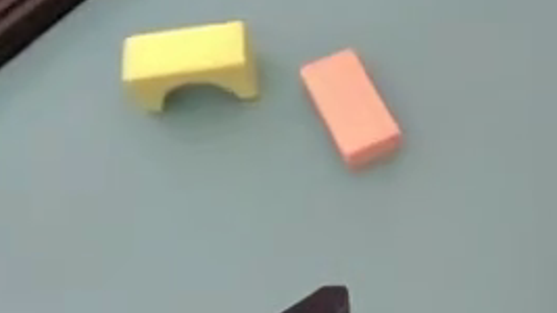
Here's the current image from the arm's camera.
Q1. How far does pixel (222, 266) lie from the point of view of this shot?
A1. 32.6 cm.

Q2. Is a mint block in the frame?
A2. No.

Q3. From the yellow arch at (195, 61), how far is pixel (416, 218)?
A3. 13.4 cm.

